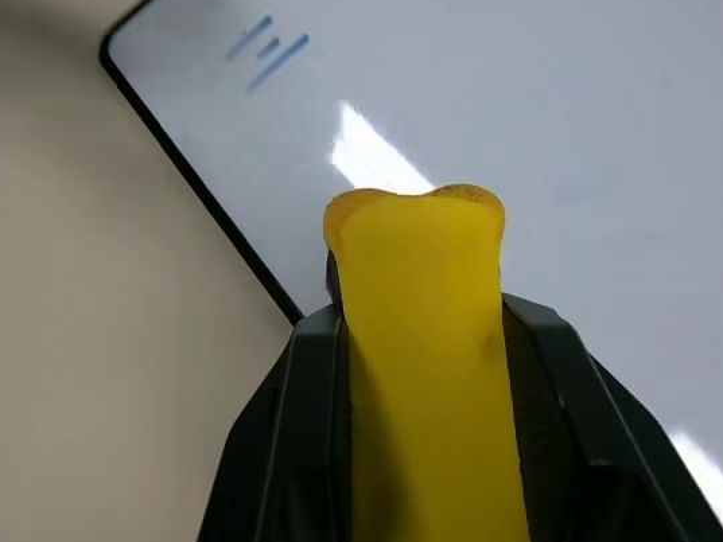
Can you tell how far the eraser at <430, 394> is from the camera (millimetres)? A rough figure will do. -> around 86 millimetres
Is pixel <458, 374> more distant from the camera than 70 millimetres? (yes/no) -> yes
Depth estimate for pixel <300, 367>, please. (Unit: millimetres) A rough figure will do. -> around 75 millimetres
Compute the depth of pixel <516, 475> in camera coordinates. (Unit: millimetres) A rough figure will do. -> around 86 millimetres
From where this photo was taken, how far away is pixel <275, 379> (millimetres)? A rough figure will do. -> around 76 millimetres
I want to know how far pixel <512, 539> is from the camera. (Unit: millimetres) A rough figure will do. -> around 84 millimetres
which one closer to camera, pixel <494, 390> or pixel <657, 468>? -> pixel <657, 468>
Estimate, in the real 3D scene, the distance from pixel <275, 379> to the eraser at <430, 394>. (Unit: millimetres) A rough figure will do. -> around 26 millimetres
